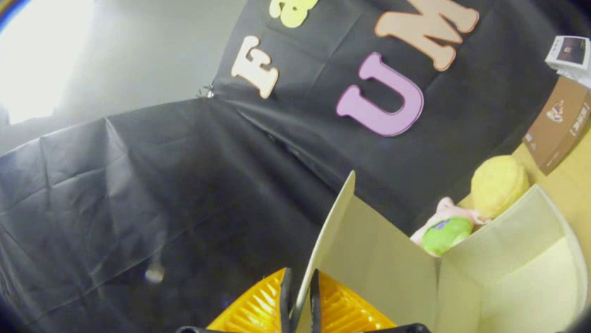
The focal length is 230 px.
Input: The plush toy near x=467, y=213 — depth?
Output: 17.8 inches.
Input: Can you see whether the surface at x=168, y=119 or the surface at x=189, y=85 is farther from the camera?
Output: The surface at x=189, y=85.
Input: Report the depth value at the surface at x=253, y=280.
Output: 20.5 inches.
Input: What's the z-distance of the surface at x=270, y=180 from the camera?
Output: 34.8 inches.
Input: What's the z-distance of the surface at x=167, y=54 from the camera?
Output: 41.0 inches.
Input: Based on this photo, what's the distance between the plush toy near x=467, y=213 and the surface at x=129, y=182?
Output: 37.9 inches.
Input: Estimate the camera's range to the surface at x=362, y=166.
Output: 39.5 inches.
